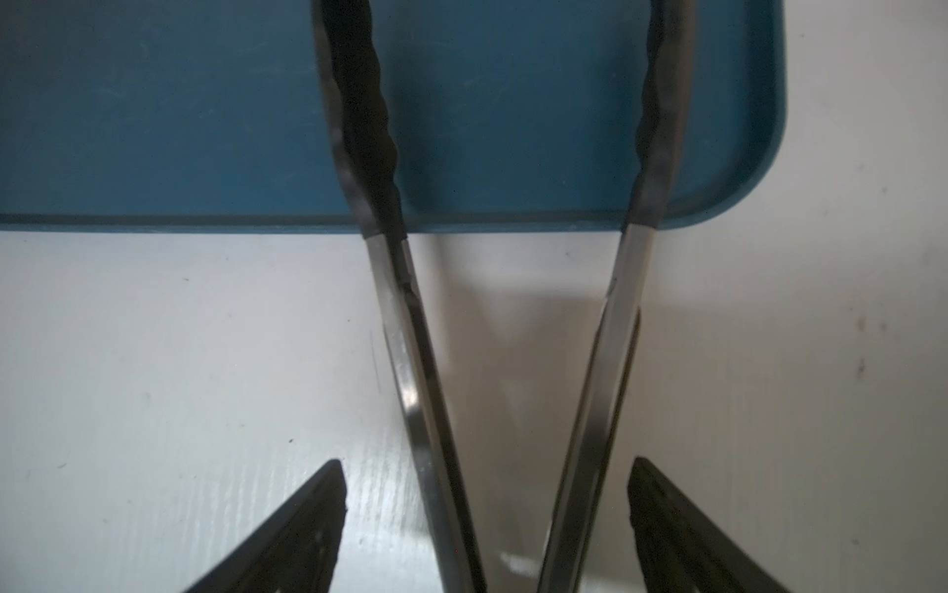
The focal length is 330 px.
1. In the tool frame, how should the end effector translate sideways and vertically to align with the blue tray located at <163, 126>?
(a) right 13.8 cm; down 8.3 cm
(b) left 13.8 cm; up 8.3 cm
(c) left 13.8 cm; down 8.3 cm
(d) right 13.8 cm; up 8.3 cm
(b) left 13.8 cm; up 8.3 cm
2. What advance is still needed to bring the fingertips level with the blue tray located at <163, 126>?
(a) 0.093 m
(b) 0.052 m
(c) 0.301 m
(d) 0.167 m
(a) 0.093 m
